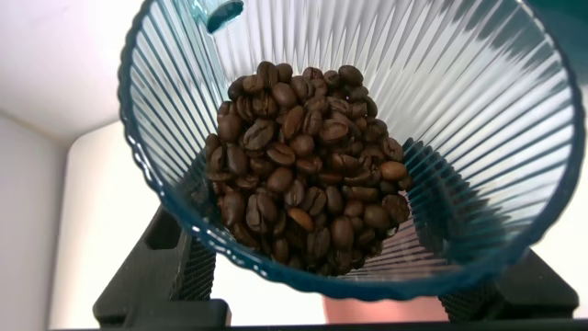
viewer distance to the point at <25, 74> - 37.5 centimeters
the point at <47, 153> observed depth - 45.8 centimeters
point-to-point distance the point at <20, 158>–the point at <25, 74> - 12.2 centimeters
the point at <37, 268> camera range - 37.6 centimeters
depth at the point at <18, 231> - 37.4 centimeters
